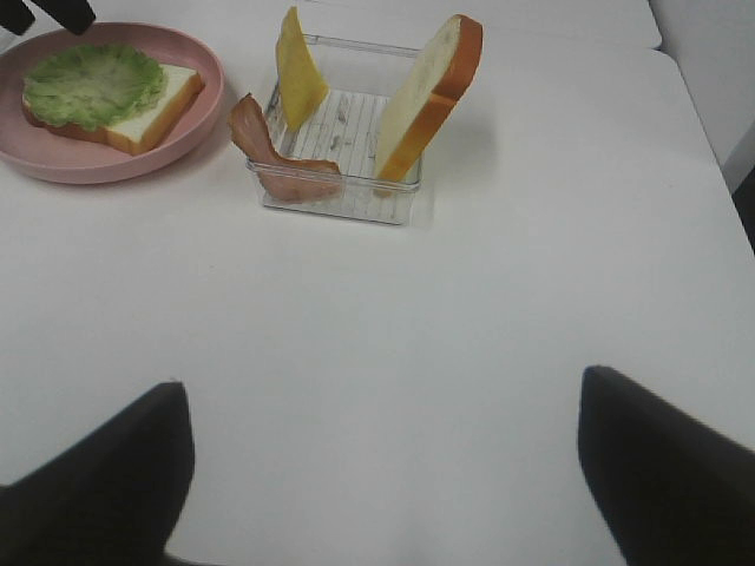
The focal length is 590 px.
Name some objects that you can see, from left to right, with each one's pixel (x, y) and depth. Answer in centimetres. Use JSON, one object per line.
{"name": "pink plate", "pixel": [35, 152], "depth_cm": 48.8}
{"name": "green lettuce leaf", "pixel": [90, 87], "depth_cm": 50.9}
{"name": "bread slice", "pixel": [139, 135], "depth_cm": 48.3}
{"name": "brown bacon slice", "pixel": [247, 122], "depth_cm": 43.1}
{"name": "yellow cheese slice", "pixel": [302, 87], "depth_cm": 53.3}
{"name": "clear plastic basket", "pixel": [361, 78], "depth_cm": 57.3}
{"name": "bread slice", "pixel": [446, 66], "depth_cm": 41.3}

